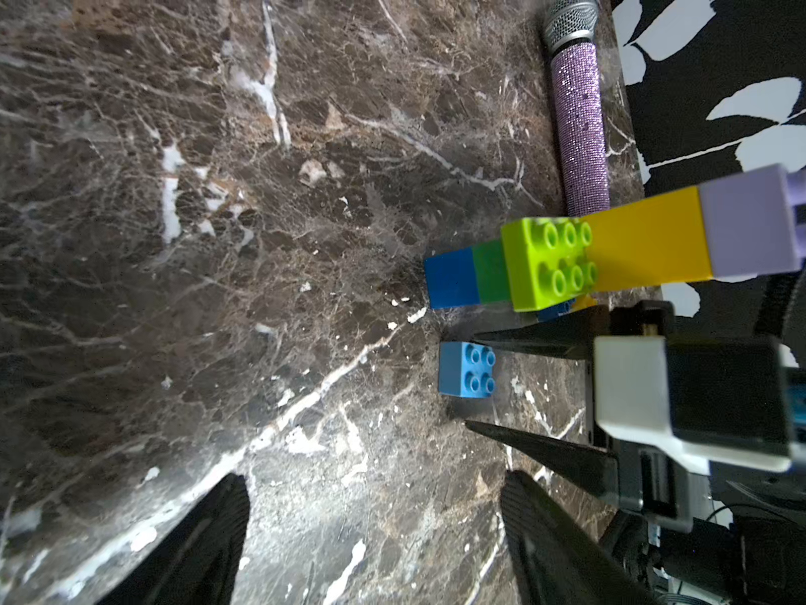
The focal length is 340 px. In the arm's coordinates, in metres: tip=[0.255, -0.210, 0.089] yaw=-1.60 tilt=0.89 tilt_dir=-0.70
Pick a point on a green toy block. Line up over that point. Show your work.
Green toy block: at (551, 271)
Where the gripper would land: (269, 437)
Error right in the picture ~ 0.067 m
Error up in the picture ~ 0.063 m
Picture right, in the arm's axes = (cos(yaw), sin(yaw)) = (cos(-1.60), sin(-1.60)) = (-0.029, -1.000)
Picture up, in the arm's axes = (-sin(yaw), cos(yaw)) = (1.000, -0.029)
Move = error right * picture right + error up * picture up = 0.067 * (-0.029, -1.000) + 0.063 * (1.000, -0.029) = (0.061, -0.069) m
New position = tip + move = (0.255, -0.210) + (0.061, -0.069) = (0.316, -0.279) m
Length of the move = sqrt(0.061**2 + (-0.069)**2) = 0.092 m
Already lined up (within 0.02 m)? 0.092 >= 0.02, so no
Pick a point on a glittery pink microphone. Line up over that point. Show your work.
Glittery pink microphone: at (585, 78)
Where the gripper would land: (269, 437)
Error right in the picture ~ 0.294 m
Error up in the picture ~ 0.293 m
Picture right, in the arm's axes = (cos(yaw), sin(yaw)) = (cos(-1.60), sin(-1.60)) = (-0.029, -1.000)
Picture up, in the arm's axes = (-sin(yaw), cos(yaw)) = (1.000, -0.029)
Move = error right * picture right + error up * picture up = 0.294 * (-0.029, -1.000) + 0.293 * (1.000, -0.029) = (0.284, -0.302) m
New position = tip + move = (0.255, -0.210) + (0.284, -0.302) = (0.539, -0.512) m
Length of the move = sqrt(0.284**2 + (-0.302)**2) = 0.415 m
Already lined up (within 0.02 m)? 0.415 >= 0.02, so no
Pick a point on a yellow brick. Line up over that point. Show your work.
Yellow brick: at (648, 248)
Where the gripper would land: (269, 437)
Error right in the picture ~ 0.101 m
Error up in the picture ~ 0.072 m
Picture right, in the arm's axes = (cos(yaw), sin(yaw)) = (cos(-1.60), sin(-1.60)) = (-0.029, -1.000)
Picture up, in the arm's axes = (-sin(yaw), cos(yaw)) = (1.000, -0.029)
Move = error right * picture right + error up * picture up = 0.101 * (-0.029, -1.000) + 0.072 * (1.000, -0.029) = (0.069, -0.103) m
New position = tip + move = (0.255, -0.210) + (0.069, -0.103) = (0.324, -0.313) m
Length of the move = sqrt(0.069**2 + (-0.103)**2) = 0.124 m
Already lined up (within 0.02 m)? 0.124 >= 0.02, so no
